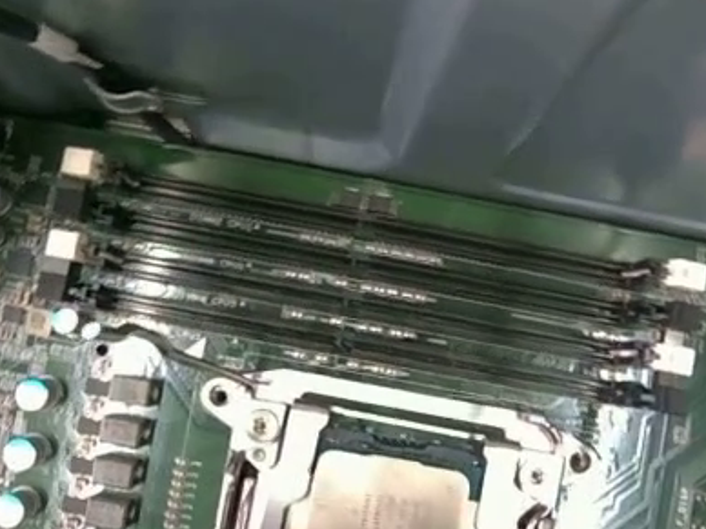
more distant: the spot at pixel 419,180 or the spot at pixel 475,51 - The spot at pixel 419,180
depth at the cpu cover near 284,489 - 17.3 cm
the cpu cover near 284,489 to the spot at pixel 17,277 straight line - 8.8 cm
